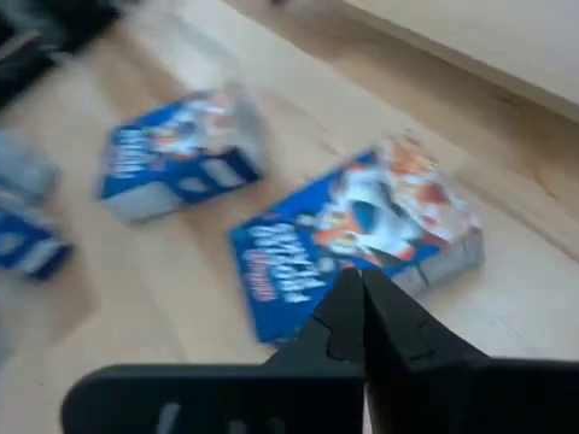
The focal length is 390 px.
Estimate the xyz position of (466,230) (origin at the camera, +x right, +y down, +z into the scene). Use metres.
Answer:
(0.081, 0.006, 0.173)

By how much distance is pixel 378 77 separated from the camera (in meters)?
0.299

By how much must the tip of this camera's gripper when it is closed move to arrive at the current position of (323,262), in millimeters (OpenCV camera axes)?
(-1, 3, 85)

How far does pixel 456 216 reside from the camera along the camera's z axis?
17.6 cm

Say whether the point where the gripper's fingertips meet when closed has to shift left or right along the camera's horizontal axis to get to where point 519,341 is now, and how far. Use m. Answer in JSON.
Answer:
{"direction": "right", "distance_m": 0.091}

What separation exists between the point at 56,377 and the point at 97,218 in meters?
0.134

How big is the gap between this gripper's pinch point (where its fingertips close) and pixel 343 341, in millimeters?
45

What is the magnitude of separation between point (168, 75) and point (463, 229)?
14.37 inches

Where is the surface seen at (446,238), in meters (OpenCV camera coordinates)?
(0.072, 0.010, 0.173)

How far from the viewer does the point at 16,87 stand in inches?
21.54

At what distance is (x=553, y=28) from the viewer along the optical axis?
202 millimetres

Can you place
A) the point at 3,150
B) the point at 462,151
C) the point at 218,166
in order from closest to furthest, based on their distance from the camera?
1. the point at 462,151
2. the point at 218,166
3. the point at 3,150

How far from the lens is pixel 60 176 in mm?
420

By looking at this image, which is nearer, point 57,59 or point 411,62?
point 411,62

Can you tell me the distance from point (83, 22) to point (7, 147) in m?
0.245

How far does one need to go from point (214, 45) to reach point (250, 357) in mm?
329

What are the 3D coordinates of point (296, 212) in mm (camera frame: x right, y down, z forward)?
(4, -2, 215)

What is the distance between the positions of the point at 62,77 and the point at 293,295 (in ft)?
1.650

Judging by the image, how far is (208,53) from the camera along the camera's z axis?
417 mm

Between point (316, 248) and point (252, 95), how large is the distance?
0.204 meters

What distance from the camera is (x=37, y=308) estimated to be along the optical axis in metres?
0.334

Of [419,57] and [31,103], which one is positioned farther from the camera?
[31,103]

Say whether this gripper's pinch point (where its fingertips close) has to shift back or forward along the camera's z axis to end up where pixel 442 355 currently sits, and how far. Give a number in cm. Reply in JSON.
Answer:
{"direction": "back", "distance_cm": 4.9}

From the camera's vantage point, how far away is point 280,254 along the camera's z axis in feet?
0.678

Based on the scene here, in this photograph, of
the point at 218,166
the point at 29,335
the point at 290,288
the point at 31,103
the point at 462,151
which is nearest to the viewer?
the point at 290,288

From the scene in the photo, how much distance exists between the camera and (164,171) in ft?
0.924

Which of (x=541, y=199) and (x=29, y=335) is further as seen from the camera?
(x=29, y=335)
